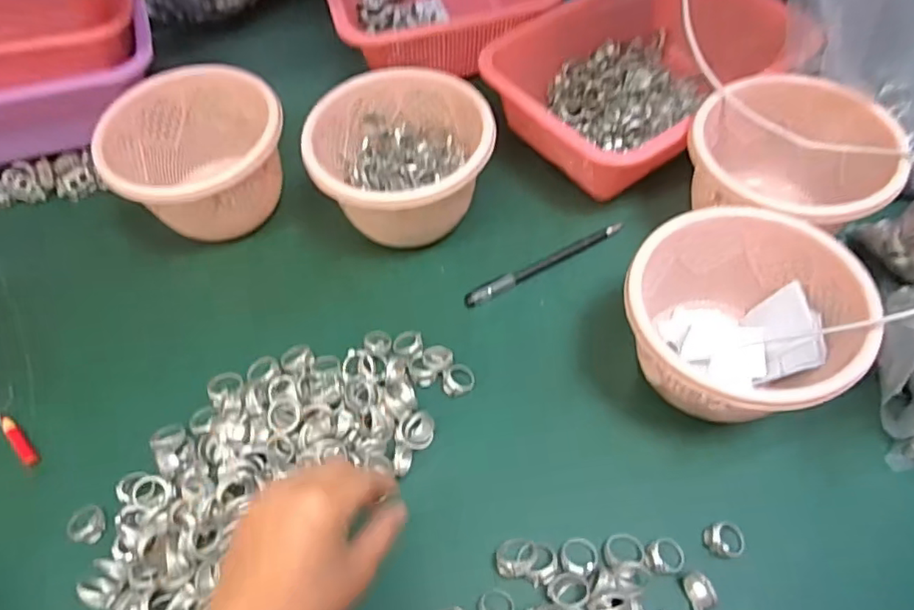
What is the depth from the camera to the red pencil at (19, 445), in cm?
43.0
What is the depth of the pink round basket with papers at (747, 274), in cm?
39.4
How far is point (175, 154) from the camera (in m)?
0.459
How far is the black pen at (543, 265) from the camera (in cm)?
48.2
